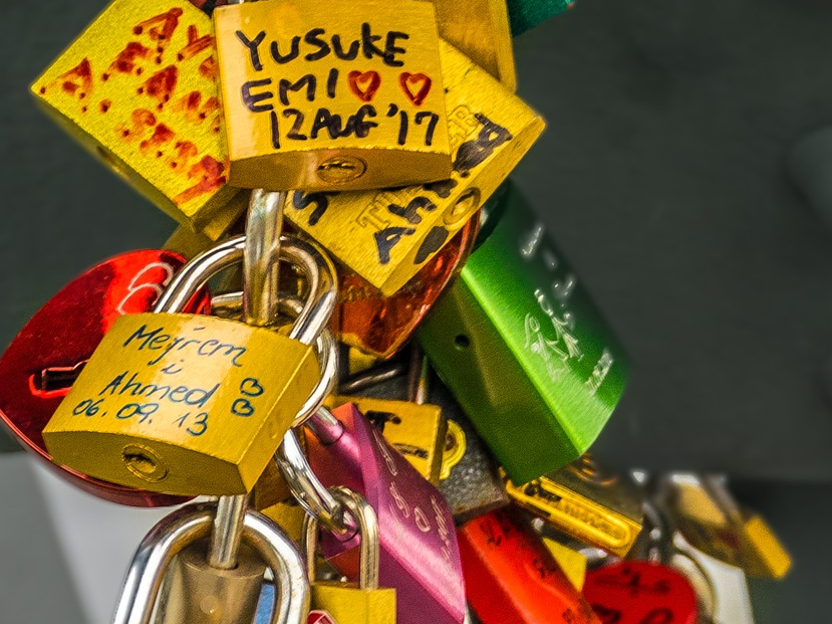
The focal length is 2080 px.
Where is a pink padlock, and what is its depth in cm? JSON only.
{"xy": [397, 523], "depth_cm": 35.5}
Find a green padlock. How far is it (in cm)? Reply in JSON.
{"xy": [524, 346], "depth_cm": 38.9}
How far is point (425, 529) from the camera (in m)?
0.36
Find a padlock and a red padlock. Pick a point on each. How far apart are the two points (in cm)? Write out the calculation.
Padlock: pixel (150, 90), depth ≈ 35.3 cm
Red padlock: pixel (71, 348), depth ≈ 35.2 cm
Gap across the image ≈ 4.5 cm
Depth gap = 35.3 - 35.2 = 0.1 cm
Total distance = √(gap across the image² + depth gap²) = √(4.5² + 0.1²) = 4.5 cm
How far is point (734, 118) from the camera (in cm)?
47.8
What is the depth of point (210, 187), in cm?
34.5
